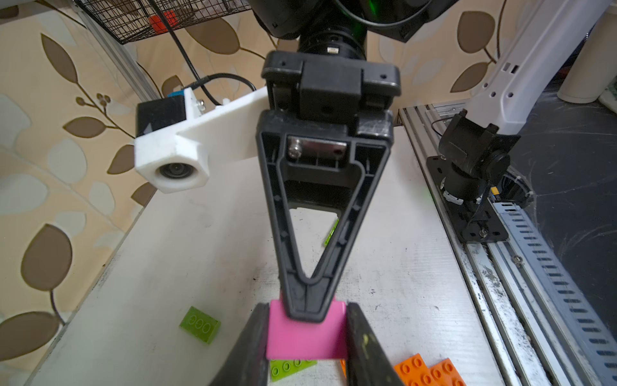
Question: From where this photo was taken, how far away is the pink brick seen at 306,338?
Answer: 8.2 cm

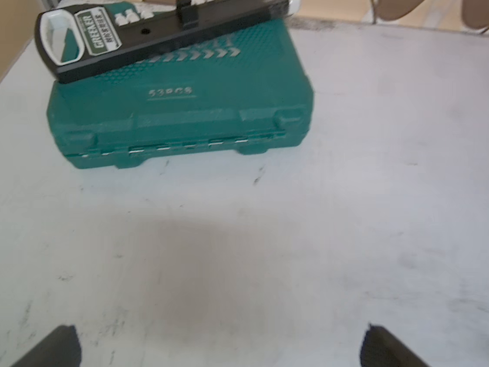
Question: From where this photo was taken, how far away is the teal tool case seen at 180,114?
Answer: 26.6 cm

